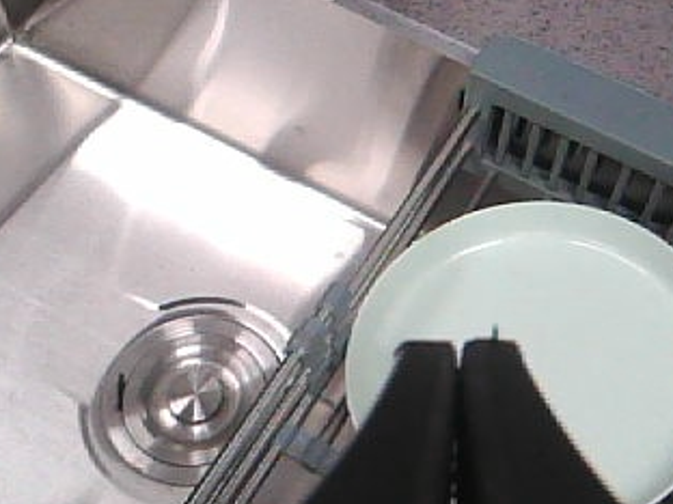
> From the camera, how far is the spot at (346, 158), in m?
0.696
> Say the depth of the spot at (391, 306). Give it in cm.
54.6
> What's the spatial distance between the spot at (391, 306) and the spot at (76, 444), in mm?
234
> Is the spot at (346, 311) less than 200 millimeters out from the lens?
No
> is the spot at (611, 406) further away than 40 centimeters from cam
Yes
